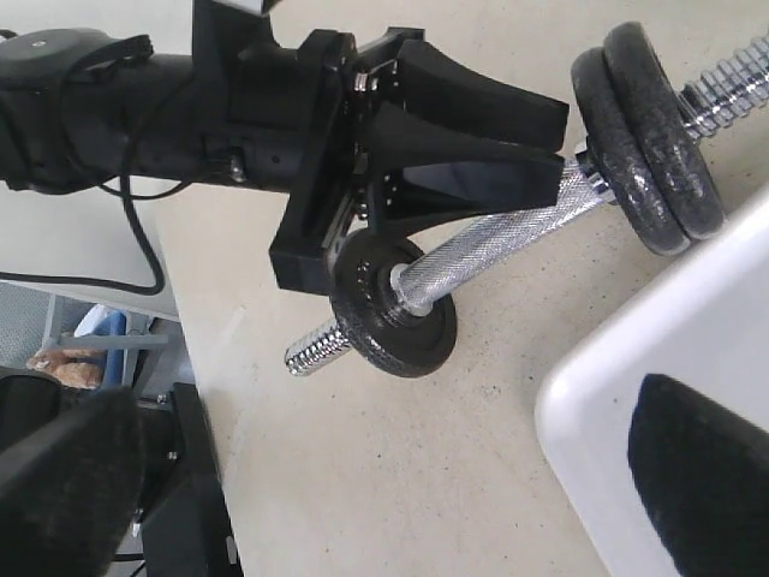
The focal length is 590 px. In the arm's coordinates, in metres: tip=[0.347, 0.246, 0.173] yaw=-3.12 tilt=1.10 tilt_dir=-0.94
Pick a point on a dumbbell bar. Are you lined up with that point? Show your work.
Dumbbell bar: pixel (733, 89)
Going straight down, the gripper lands at: (732, 497)
Offset right in the image: about 0.055 m
Offset up in the image: about 0.121 m
Image right, in the arm's axes = (cos(yaw), sin(yaw)) = (cos(-3.12), sin(-3.12)) = (-1.000, -0.022)
Image up, in the arm's axes = (-sin(yaw), cos(yaw)) = (0.022, -1.000)
Move = offset right * image right + offset up * image up = 0.055 * (-1.000, -0.022) + 0.121 * (0.022, -1.000) = (-0.052, -0.122) m
Target = tip + move = (0.347, 0.246) + (-0.052, -0.122) = (0.295, 0.124) m
Length of the move = sqrt((-0.052)^2 + (-0.122)^2) = 0.133 m
Lined up (within 0.02 m)? 0.133 >= 0.02, so no
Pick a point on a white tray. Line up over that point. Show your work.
White tray: pixel (695, 329)
Going straight down, the gripper lands at: (732, 497)
Offset right in the image: about 0.001 m
Offset up in the image: about 0.067 m
Image right, in the arm's axes = (cos(yaw), sin(yaw)) = (cos(-3.12), sin(-3.12)) = (-1.000, -0.022)
Image up, in the arm's axes = (-sin(yaw), cos(yaw)) = (0.022, -1.000)
Move = offset right * image right + offset up * image up = 0.001 * (-1.000, -0.022) + 0.067 * (0.022, -1.000) = (0.000, -0.067) m
Target = tip + move = (0.347, 0.246) + (0.000, -0.067) = (0.347, 0.179) m
Length of the move = sqrt(0.000^2 + (-0.067)^2) = 0.067 m
Lined up before the move (within 0.02 m)? 0.067 >= 0.02, so no
